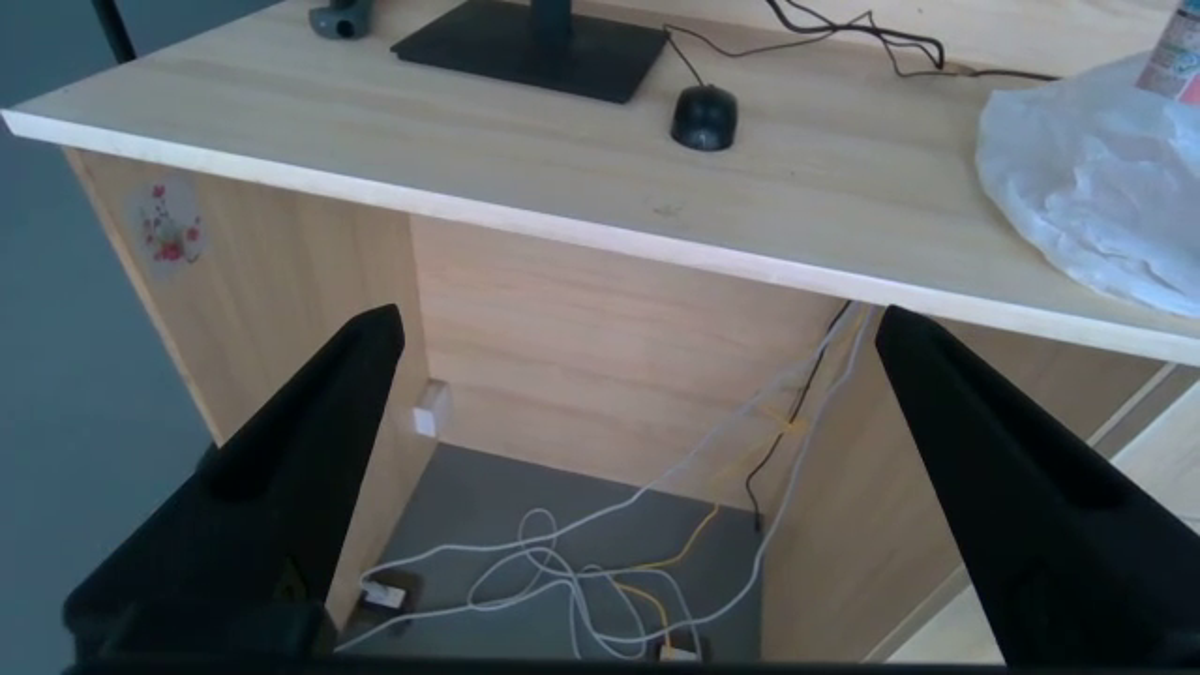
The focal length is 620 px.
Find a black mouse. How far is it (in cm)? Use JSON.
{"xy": [705, 109], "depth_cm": 46.4}
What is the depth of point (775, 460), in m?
1.105
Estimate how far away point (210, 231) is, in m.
0.563
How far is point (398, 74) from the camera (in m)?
0.510
